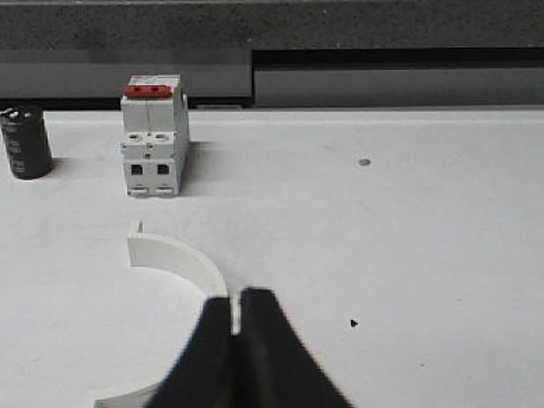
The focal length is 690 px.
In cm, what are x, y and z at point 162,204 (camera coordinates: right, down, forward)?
(-7.4, 0.1, 46.3)

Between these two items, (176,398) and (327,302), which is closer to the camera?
(176,398)

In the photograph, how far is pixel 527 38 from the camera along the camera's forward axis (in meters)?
0.524

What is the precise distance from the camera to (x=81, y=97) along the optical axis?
576 millimetres

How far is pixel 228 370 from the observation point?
0.090 m

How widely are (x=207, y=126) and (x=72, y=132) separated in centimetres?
11.1

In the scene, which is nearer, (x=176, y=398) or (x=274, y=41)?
(x=176, y=398)

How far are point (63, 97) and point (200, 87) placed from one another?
11.9cm

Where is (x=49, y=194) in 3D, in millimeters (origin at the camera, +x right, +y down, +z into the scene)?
(-155, -6, 475)

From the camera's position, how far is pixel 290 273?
40.2cm

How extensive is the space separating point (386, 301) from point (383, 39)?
23.1cm

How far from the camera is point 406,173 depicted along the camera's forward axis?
492 millimetres

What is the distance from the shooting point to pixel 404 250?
419 mm

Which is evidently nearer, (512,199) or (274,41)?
(512,199)

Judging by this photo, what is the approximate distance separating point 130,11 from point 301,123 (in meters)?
0.161

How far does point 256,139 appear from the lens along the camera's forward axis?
1.767ft

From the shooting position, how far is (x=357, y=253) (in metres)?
0.417

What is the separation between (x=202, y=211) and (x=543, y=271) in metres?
0.208

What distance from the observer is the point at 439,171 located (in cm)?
49.5

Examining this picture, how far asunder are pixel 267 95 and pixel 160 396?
504mm

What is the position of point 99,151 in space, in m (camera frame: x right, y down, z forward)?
(-0.133, -0.040, 0.525)

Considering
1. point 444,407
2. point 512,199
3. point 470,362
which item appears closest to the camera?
point 444,407

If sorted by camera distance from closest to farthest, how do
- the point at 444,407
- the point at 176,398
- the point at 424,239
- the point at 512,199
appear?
the point at 176,398, the point at 444,407, the point at 424,239, the point at 512,199
